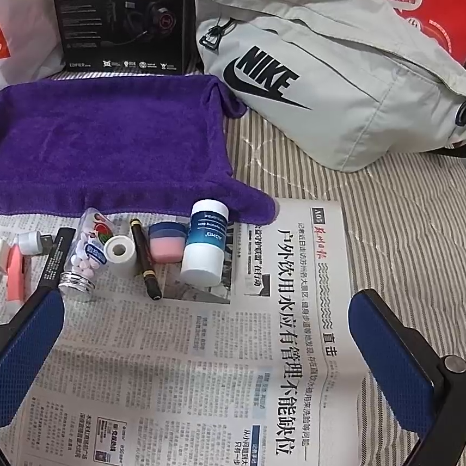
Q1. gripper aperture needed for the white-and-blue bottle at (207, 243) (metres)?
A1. Close to 0.035 metres.

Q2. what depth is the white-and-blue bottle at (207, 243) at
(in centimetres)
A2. Looks like 29.1 centimetres.

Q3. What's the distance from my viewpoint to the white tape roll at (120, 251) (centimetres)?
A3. The camera is 29.5 centimetres from the white tape roll at (120, 251).

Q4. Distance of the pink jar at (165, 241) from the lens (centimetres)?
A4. It's about 30.8 centimetres away.

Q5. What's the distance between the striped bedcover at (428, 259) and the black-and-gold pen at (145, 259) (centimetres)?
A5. That's roughly 31.0 centimetres.

